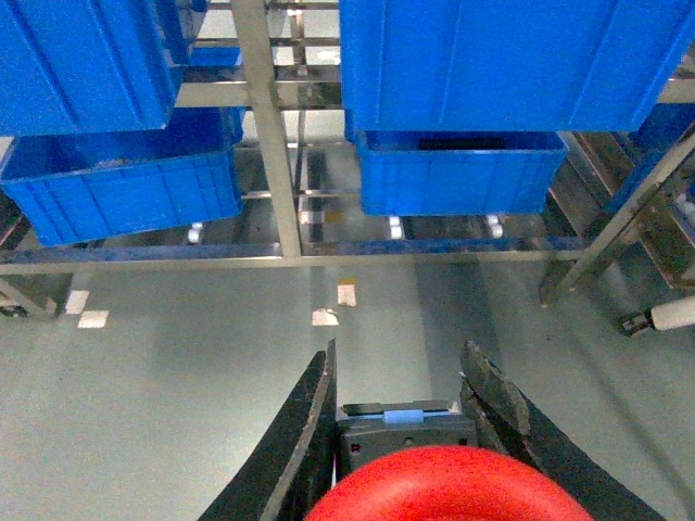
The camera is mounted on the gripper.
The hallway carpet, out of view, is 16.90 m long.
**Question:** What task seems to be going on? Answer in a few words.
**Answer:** Possibly picking from blue bins

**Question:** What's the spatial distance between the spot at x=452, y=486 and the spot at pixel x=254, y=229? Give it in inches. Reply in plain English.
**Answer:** It comes to 50.2 inches.

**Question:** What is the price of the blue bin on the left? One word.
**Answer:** Unknown

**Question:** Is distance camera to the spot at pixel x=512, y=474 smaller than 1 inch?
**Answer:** no

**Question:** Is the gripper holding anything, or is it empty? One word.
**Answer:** Empty

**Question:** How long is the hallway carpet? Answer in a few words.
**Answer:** 16.90 m

